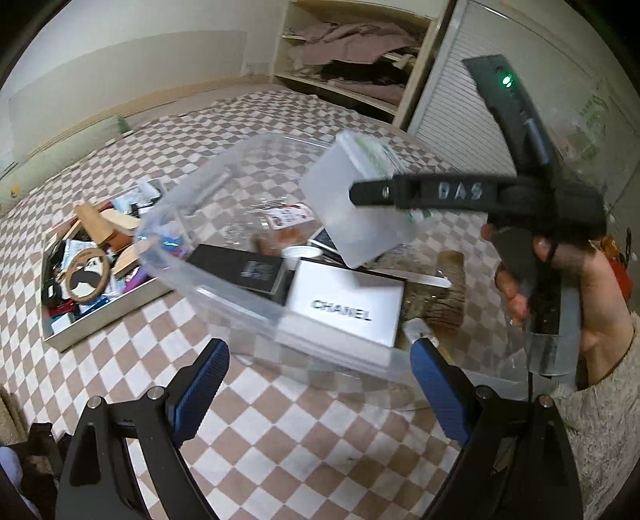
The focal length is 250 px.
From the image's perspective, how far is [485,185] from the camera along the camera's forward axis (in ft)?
0.293

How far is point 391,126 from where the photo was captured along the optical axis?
90.6 cm

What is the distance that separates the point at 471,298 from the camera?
0.431 metres

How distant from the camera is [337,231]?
204 mm

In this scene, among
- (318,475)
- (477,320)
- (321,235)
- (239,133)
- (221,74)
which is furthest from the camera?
(221,74)

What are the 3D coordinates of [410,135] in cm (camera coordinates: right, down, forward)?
(41.3, -62.3, 91.6)

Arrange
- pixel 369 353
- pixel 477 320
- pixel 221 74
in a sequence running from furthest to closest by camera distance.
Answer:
pixel 221 74 > pixel 477 320 > pixel 369 353

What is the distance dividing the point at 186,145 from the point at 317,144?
1.734ft

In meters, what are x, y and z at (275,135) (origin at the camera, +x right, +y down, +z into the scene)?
(-0.058, -0.190, 0.294)

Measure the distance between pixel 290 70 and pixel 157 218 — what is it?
1424 millimetres

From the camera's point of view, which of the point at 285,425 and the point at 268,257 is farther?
the point at 285,425

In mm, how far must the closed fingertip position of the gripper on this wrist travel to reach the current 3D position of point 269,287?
84

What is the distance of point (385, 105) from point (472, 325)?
40.45 inches

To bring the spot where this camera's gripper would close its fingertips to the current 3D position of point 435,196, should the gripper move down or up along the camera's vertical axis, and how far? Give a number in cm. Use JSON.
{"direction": "up", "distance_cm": 7.4}

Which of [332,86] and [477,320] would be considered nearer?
[477,320]

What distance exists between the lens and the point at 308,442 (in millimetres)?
250

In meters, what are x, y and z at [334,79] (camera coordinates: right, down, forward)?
(0.083, -1.006, 0.977)

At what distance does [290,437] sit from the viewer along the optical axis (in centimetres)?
25.0

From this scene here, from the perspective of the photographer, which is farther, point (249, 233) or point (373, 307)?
point (249, 233)

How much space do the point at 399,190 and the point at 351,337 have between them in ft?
0.281

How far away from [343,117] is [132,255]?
945 millimetres

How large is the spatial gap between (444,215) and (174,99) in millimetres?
1199

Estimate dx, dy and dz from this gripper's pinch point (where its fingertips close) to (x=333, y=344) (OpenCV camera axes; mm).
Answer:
(9, 5, 4)

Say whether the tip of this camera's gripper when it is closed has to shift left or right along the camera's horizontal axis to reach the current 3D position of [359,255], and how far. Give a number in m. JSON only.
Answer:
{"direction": "right", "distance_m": 0.035}

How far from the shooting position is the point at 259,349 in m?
0.249

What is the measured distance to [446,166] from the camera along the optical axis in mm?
798

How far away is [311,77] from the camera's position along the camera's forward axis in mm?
1018
